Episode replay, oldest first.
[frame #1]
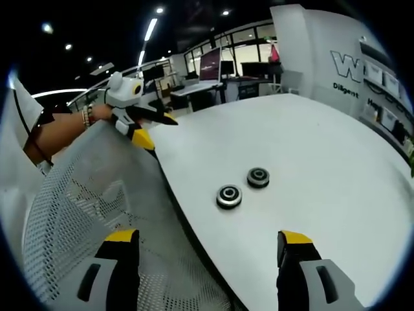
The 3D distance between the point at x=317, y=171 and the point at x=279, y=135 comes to 174 mm.
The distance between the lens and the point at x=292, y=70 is 1484 mm.
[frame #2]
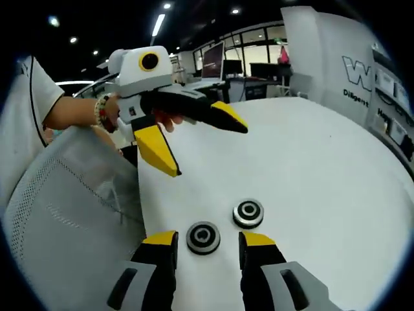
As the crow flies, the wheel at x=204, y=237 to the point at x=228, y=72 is 2648 mm.
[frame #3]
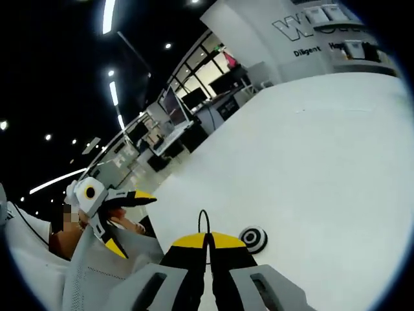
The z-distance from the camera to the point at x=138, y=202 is 248 mm.
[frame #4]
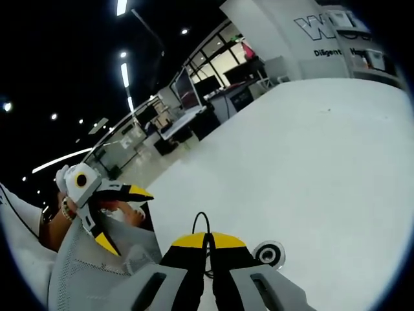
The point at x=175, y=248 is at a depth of 74 mm.
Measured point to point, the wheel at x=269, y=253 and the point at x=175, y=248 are 116 mm apart.
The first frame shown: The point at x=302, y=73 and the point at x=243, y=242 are 2331 mm apart.
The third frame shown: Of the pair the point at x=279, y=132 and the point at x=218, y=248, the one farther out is the point at x=279, y=132.
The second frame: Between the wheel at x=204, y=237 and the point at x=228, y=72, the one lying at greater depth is the point at x=228, y=72.
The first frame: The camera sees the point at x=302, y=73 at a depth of 1351 mm.
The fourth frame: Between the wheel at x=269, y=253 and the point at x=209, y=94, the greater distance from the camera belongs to the point at x=209, y=94.
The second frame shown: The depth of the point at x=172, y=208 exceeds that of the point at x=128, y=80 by 85 mm.
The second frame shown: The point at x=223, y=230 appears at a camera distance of 165 mm.
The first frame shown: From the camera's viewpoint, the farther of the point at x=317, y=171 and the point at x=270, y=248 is the point at x=317, y=171.
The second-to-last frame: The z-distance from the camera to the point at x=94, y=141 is 3013 mm.
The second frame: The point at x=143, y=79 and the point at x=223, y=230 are 214 mm apart.
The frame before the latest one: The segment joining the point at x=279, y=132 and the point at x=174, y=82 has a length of 4623 mm.
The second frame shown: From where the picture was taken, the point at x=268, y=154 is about 278 mm away.
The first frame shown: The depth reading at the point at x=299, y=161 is 272 mm.
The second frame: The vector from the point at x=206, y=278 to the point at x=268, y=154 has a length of 257 mm.
